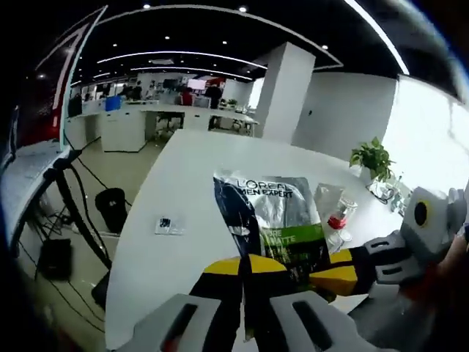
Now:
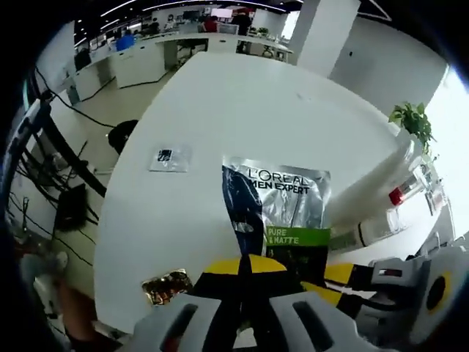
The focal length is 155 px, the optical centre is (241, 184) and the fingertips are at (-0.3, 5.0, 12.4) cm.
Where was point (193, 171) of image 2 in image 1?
[189, 234]
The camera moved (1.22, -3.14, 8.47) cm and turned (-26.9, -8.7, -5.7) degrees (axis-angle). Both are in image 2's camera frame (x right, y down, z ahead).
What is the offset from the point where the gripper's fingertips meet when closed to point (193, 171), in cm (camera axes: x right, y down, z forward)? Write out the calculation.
Match in image 1: (189, 234)
Lens distortion: too large to triangulate
Depth ≈ 22.3 cm
Right of the camera ≈ -7.1 cm
Down from the camera ≈ -1.9 cm
From the fingertips = (right, down, depth) − fingertips = (-7.1, -1.9, 22.3) − (-0.3, 5.0, 12.4) = (-6.8, -6.9, 9.9) cm
If I closed now, would that point be between the fingertips? no
